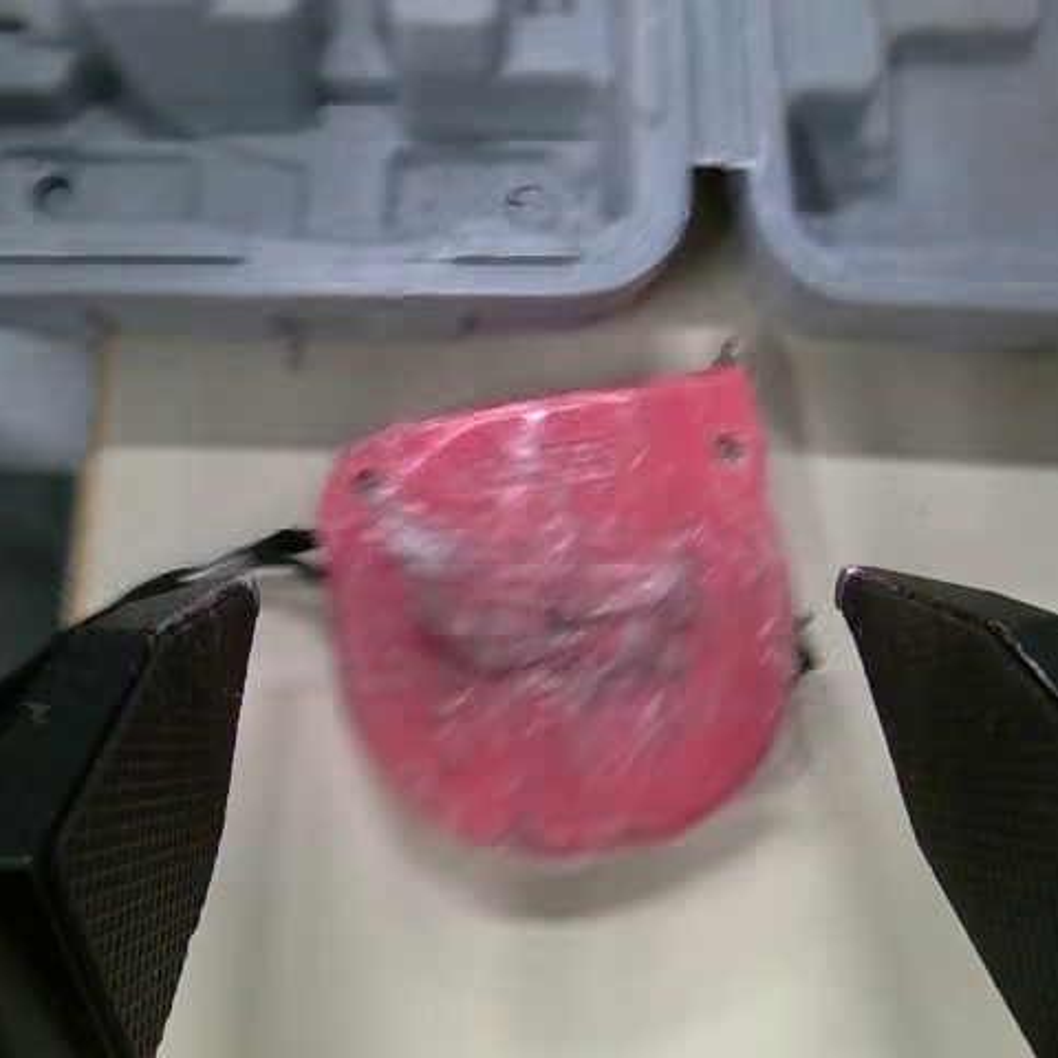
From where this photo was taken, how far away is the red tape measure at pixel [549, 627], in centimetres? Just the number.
10.6
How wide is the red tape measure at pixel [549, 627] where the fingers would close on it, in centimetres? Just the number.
5.8
